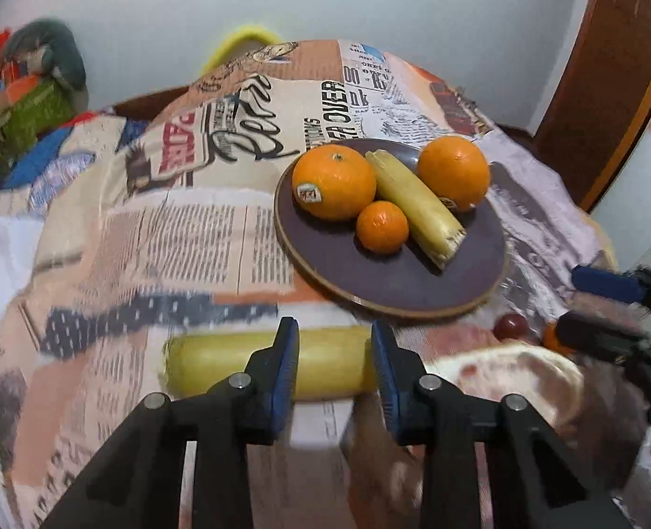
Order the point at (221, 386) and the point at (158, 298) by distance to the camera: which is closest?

the point at (221, 386)

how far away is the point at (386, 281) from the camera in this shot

approximately 19.1 cm

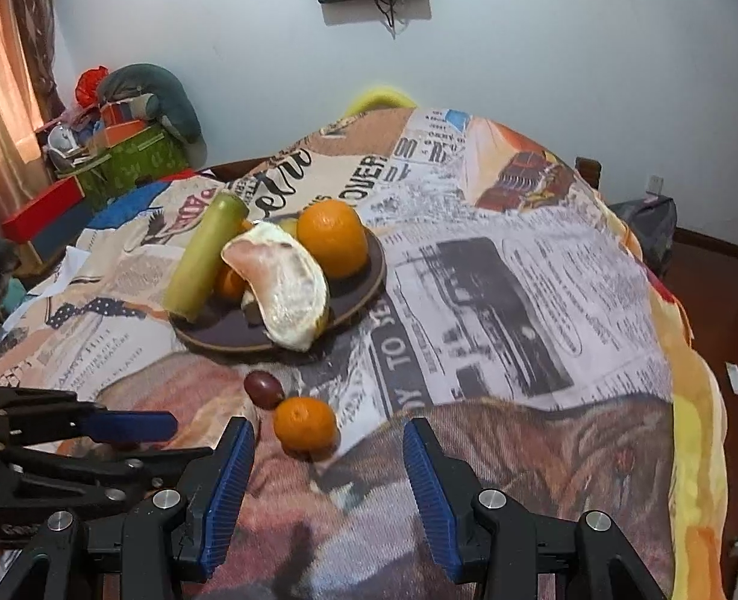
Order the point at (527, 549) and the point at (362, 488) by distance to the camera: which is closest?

the point at (527, 549)

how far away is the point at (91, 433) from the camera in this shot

approximately 14.5 cm

